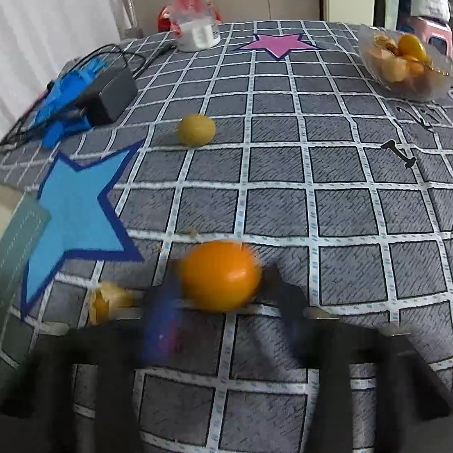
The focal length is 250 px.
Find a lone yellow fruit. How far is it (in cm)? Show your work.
Pixel: (196, 130)
Opposite edges: (176, 130), (216, 130)
Span in the image = 216 - 176 = 40 px
Actual span ≈ 3.0 cm
Distance = focal length · actual span / span in the image = 250 · 3.0 / 40 = 18.8 cm
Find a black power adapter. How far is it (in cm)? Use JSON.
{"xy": [110, 96], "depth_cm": 22.7}
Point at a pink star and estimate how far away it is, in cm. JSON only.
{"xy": [278, 44], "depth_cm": 30.4}
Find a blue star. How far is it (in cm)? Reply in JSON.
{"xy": [77, 215], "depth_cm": 16.9}
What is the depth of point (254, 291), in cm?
11.1
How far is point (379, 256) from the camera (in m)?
0.117
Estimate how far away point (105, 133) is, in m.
0.229
